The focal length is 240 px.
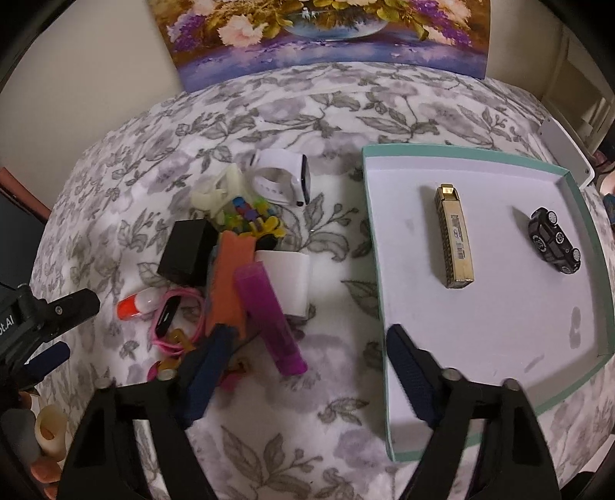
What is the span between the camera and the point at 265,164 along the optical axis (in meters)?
0.151

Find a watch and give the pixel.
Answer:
(282, 180)

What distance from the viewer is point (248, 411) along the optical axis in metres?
0.146

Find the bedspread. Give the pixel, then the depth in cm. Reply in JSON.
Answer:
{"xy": [346, 115], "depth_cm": 23.0}

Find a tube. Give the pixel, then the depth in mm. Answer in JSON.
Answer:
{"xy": [268, 317], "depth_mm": 133}

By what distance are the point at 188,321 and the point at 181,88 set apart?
513 millimetres

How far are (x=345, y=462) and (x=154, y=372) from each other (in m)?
0.153

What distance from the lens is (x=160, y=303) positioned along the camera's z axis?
0.536ft

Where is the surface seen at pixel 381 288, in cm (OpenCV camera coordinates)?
(4.5, 1.4, 13.5)

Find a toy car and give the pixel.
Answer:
(555, 240)

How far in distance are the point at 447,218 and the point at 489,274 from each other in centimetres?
6.0

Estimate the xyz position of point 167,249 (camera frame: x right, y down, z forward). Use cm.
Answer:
(-11.7, -1.3, 17.4)

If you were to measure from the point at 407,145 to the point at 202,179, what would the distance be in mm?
210

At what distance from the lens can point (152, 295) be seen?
0.158 meters

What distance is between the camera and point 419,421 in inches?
4.86

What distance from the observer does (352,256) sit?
0.572 feet

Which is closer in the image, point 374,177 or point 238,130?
point 374,177

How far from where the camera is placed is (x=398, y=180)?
0.187m

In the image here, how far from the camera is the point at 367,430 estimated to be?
0.130 meters

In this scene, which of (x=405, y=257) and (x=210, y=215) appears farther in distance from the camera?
(x=210, y=215)

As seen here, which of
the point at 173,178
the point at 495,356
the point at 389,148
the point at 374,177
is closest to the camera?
the point at 495,356

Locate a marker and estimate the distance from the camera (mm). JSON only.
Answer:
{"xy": [134, 303], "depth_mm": 160}

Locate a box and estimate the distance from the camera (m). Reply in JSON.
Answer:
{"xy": [186, 252], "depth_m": 0.169}
